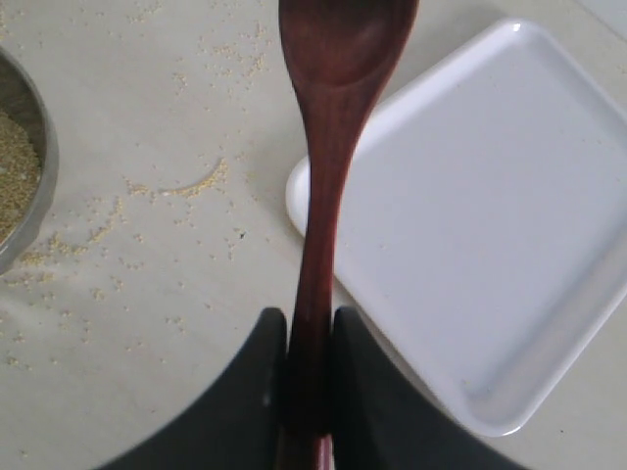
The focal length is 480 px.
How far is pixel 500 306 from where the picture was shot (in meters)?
0.306

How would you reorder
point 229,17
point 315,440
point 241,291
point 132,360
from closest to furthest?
1. point 315,440
2. point 132,360
3. point 241,291
4. point 229,17

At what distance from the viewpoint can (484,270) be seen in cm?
31.2

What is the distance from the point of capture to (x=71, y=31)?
301 mm

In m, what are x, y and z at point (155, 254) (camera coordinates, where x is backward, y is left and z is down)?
(-0.269, 0.087, 0.021)

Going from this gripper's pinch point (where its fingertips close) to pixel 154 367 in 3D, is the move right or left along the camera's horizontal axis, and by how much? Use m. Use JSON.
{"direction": "left", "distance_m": 0.080}

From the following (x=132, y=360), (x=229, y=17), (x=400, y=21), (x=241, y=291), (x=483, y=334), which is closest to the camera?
(x=400, y=21)

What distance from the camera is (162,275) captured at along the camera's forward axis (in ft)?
0.875

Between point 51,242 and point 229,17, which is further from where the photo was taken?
point 229,17

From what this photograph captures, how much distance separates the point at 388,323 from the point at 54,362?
0.580 ft

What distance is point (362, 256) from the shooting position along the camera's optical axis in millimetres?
296

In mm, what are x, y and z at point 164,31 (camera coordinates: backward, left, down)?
(-316, 96, -120)

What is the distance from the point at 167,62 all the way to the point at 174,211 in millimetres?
101

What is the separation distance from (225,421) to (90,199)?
232 millimetres

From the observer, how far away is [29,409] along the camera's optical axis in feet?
0.764

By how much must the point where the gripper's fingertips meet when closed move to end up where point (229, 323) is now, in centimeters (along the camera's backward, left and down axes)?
(-14.6, 4.4, 2.7)

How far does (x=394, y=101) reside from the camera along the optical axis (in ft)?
1.085

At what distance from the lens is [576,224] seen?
1.116 ft

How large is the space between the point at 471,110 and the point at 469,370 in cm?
18.2

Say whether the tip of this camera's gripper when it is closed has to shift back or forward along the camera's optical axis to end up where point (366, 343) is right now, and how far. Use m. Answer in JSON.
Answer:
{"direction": "back", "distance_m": 0.022}

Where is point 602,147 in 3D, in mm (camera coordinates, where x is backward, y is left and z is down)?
(-369, -220, -52)

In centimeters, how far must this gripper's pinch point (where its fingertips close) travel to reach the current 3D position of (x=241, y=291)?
15.9

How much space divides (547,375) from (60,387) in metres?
0.269

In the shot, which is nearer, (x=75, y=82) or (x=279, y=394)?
(x=279, y=394)

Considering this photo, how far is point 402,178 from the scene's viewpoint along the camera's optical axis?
0.321m

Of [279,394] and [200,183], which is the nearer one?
[279,394]

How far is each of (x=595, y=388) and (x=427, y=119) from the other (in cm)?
20.3
